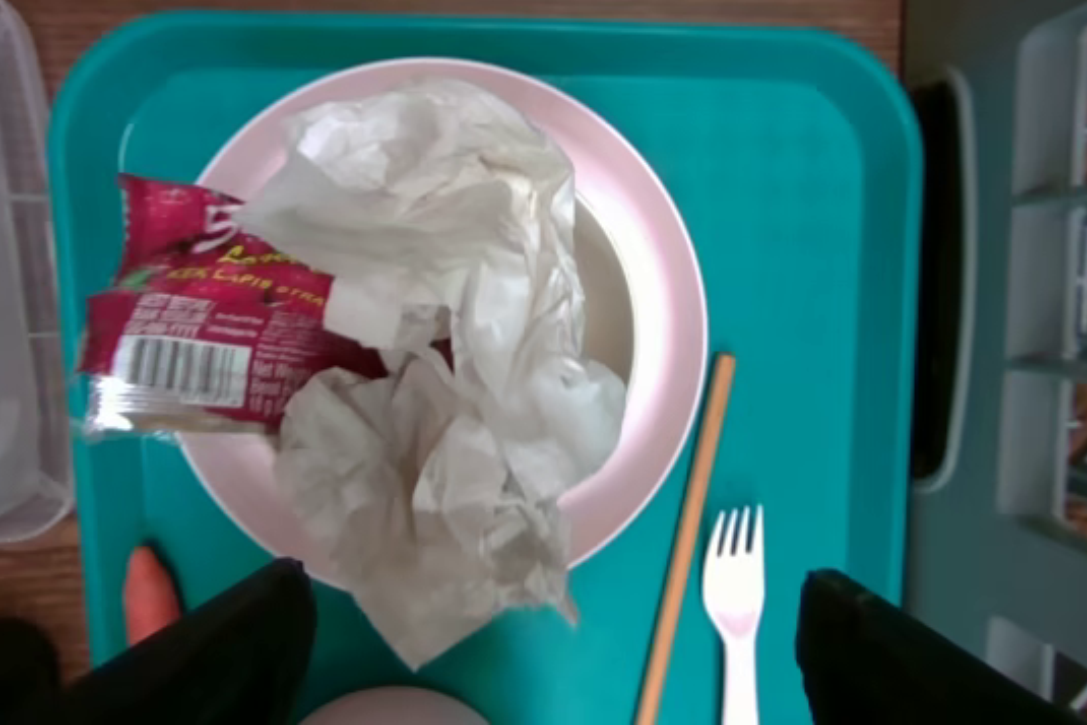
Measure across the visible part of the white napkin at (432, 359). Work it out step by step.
Physical span ≈ 13.2 cm
Opposite edges: (369, 99), (495, 614)
Apparent span = √((495 - 369)² + (614 - 99)²) = 530 px
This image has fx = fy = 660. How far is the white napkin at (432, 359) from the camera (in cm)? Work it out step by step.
Distance = focal length × physical span / apparent span = 660 × 13.2 / 530 = 16.4 cm
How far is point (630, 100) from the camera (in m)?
0.23
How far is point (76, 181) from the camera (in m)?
0.21
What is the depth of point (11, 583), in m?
0.24
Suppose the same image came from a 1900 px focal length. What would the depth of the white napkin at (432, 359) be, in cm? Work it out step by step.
Distance = focal length × physical span / apparent span = 1900 × 13.2 / 530 = 47.3 cm
